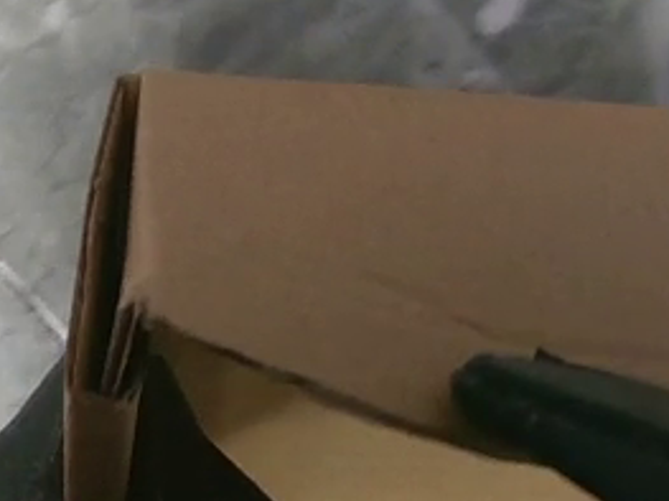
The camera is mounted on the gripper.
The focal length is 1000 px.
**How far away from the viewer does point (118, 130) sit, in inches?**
5 in

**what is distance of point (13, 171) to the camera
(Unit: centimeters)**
15 cm

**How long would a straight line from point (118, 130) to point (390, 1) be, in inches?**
2 in

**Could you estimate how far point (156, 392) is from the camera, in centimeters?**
12 cm

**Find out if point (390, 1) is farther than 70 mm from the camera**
yes

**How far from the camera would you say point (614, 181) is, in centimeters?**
12 cm

